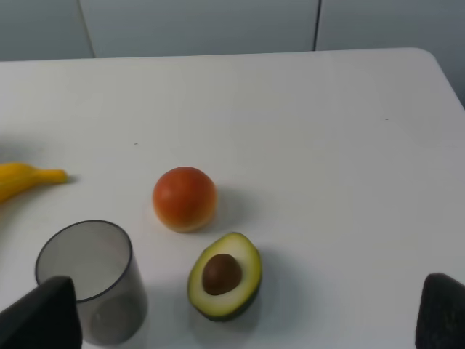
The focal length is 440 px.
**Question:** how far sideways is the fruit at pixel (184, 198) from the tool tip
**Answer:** To be in line with the fruit at pixel (184, 198), the fingertips should slide 41 mm to the left.

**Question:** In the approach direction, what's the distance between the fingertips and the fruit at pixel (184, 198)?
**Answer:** The forward distance from the fingertips along the gripper's axis to the fruit at pixel (184, 198) is 279 mm.

